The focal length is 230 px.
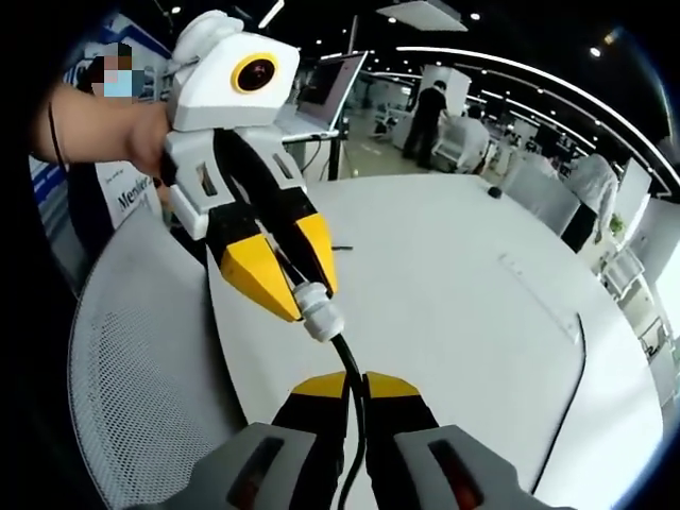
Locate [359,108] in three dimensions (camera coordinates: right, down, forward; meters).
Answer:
(0.243, -3.619, 4.374)

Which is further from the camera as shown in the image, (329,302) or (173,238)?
(173,238)

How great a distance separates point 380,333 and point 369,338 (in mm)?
19

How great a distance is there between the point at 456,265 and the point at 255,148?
40.6 cm

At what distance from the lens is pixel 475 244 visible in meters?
0.478

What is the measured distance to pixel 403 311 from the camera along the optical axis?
1.044 feet

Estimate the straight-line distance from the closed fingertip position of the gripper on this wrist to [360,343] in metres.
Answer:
0.155

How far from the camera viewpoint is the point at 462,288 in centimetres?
36.8

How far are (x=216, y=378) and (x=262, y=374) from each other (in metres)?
0.066

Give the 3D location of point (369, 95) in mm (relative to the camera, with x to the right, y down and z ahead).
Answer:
(461, -3900, 4137)

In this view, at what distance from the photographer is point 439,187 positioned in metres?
0.707

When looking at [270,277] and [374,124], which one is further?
[374,124]

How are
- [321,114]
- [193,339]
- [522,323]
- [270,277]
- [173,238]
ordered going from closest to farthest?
[270,277] < [193,339] < [173,238] < [522,323] < [321,114]

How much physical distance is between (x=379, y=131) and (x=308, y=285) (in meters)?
4.475

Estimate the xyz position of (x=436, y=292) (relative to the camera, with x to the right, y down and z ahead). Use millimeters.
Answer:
(144, 49, 353)

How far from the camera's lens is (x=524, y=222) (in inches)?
26.09

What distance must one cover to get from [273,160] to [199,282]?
26.8 centimetres

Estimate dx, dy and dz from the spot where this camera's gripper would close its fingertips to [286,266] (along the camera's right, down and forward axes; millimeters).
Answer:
(-42, -60, 5)

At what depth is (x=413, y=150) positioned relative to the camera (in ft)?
10.332

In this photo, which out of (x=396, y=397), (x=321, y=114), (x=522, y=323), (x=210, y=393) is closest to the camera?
(x=396, y=397)

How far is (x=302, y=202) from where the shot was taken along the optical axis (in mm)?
133

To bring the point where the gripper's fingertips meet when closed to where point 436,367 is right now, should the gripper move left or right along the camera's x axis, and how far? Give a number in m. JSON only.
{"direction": "right", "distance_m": 0.109}

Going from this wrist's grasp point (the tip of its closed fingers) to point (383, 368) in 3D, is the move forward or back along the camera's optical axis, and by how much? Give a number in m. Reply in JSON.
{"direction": "forward", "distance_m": 0.126}

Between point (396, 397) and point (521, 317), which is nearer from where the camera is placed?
point (396, 397)

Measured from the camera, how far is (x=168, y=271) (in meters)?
0.235

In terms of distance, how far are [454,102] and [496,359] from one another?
16.749ft

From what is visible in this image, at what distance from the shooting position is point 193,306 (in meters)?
0.262
